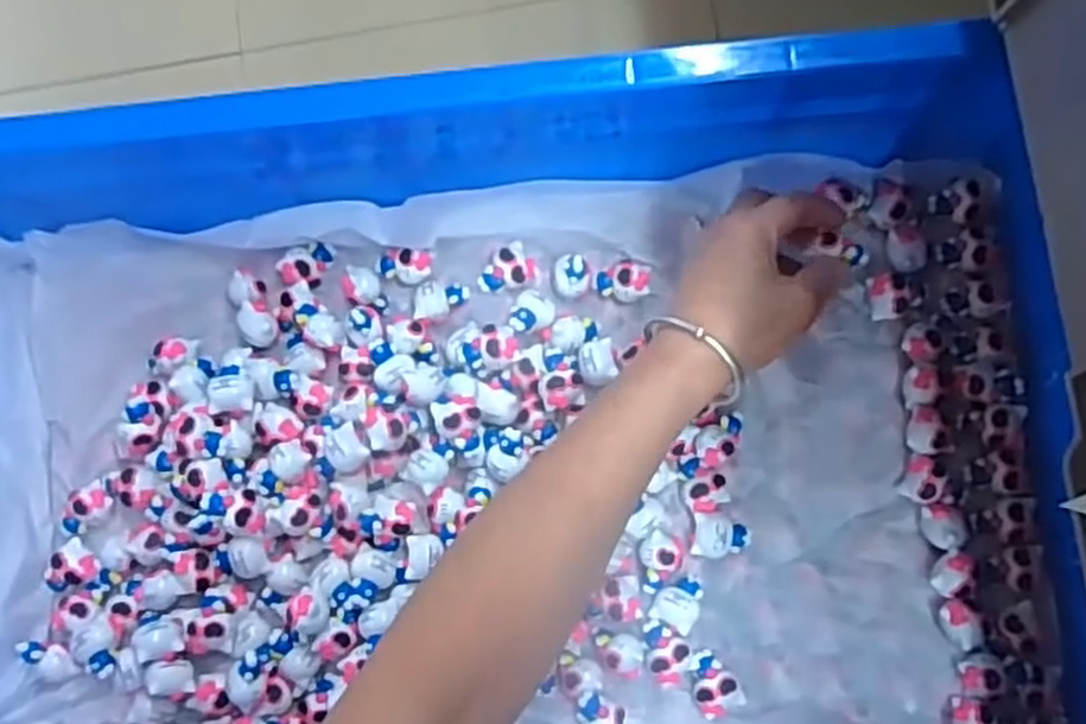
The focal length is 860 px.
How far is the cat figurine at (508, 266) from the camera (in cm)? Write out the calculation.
Opposite edges: (478, 278), (538, 278)
True size ≈ 3.6 cm
Size in the image = 538 − 478 = 60 px
Distance = focal length × true size ÷ size in the image = 860 × 3.6 ÷ 60 = 51.6 cm
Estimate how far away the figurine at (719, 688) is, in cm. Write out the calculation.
Opposite edges: (694, 653), (726, 713)
True size ≈ 3.7 cm
Size in the image = √((726 − 694)² + (713 − 653)²) = 68 px
Distance = focal length × true size ÷ size in the image = 860 × 3.7 ÷ 68 = 46.8 cm
